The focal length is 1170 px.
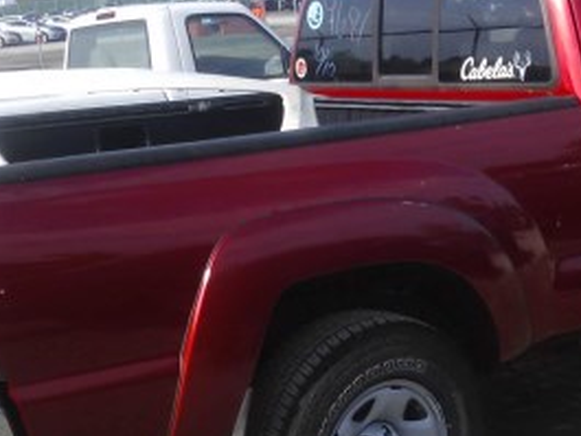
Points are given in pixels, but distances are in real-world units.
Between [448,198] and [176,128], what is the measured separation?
1.47 metres

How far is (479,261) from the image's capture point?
3.64 m

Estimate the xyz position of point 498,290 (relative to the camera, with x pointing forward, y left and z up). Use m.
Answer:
(3.71, -0.67, -0.23)

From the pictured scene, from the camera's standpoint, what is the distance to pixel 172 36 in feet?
32.4

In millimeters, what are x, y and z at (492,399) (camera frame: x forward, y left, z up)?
(5261, -922, -830)

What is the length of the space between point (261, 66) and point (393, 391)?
6950 mm

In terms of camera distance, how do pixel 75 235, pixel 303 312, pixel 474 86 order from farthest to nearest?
pixel 474 86
pixel 303 312
pixel 75 235

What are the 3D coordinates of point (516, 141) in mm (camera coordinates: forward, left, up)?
(3767, -727, 246)

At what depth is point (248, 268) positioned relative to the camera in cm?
318

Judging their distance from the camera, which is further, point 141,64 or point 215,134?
point 141,64

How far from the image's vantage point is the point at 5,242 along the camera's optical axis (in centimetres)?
289

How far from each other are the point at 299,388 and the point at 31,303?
33.1 inches

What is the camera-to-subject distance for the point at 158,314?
3090 mm

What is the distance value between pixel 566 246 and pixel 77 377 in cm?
176

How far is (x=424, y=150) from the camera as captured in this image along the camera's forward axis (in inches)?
141

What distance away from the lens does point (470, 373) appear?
377cm

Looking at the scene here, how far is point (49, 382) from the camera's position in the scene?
2.99 meters

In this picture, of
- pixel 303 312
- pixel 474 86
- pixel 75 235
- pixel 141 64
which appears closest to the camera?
pixel 75 235

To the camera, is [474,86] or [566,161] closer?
[566,161]

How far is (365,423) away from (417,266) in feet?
1.69

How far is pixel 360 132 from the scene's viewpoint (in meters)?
3.50

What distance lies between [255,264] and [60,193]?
1.83 feet
